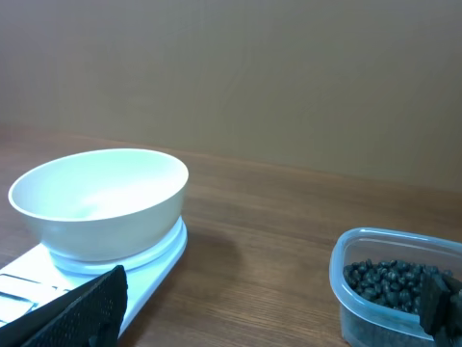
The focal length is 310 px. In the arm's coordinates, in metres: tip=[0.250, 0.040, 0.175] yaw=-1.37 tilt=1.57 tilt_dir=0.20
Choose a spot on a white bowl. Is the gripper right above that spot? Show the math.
White bowl: pixel (96, 200)
Spot straight below the gripper: below the picture
Offset right in the picture ≈ -0.219 m
Offset up in the picture ≈ 0.264 m
Picture right, in the arm's axes = (cos(yaw), sin(yaw)) = (cos(-1.37), sin(-1.37)) = (0.199, -0.980)
Picture up, in the arm's axes = (-sin(yaw), cos(yaw)) = (0.980, 0.199)
Move = offset right × picture right + offset up × picture up = -0.219 × (0.199, -0.980) + 0.264 × (0.980, 0.199) = (0.215, 0.267) m
New position = tip + move = (0.250, 0.040) + (0.215, 0.267) = (0.465, 0.307) m
Length of the move = √(0.215² + 0.267²) = 0.343 m
Lined up (within 0.02 m)? 0.343 ≥ 0.02, so no
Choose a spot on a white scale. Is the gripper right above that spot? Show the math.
White scale: pixel (41, 275)
Spot straight below the gripper: below the picture
Offset right in the picture ≈ -0.223 m
Offset up in the picture ≈ 0.162 m
Picture right, in the arm's axes = (cos(yaw), sin(yaw)) = (cos(-1.37), sin(-1.37)) = (0.199, -0.980)
Picture up, in the arm's axes = (-sin(yaw), cos(yaw)) = (0.980, 0.199)
Move = offset right × picture right + offset up × picture up = -0.223 × (0.199, -0.980) + 0.162 × (0.980, 0.199) = (0.114, 0.251) m
New position = tip + move = (0.250, 0.040) + (0.114, 0.251) = (0.364, 0.291) m
Length of the move = √(0.114² + 0.251²) = 0.276 m
Lined up (within 0.02 m)? 0.276 ≥ 0.02, so no
